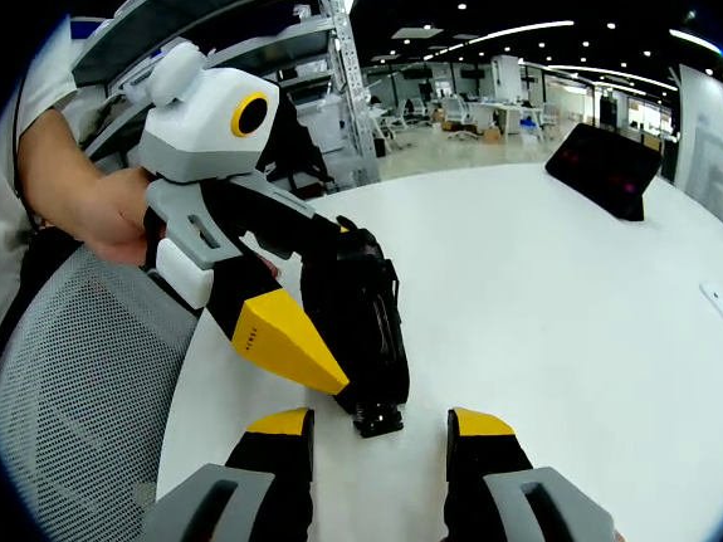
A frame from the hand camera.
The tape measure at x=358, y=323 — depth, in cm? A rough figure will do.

Approximately 13 centimeters

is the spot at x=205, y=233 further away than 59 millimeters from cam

Yes

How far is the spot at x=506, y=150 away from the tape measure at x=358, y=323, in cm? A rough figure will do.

Approximately 353 centimeters

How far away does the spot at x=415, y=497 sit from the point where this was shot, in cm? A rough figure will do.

Approximately 10 centimeters

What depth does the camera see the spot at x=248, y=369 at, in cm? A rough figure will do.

Approximately 18 centimeters

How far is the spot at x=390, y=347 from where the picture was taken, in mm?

Approximately 130 millimeters

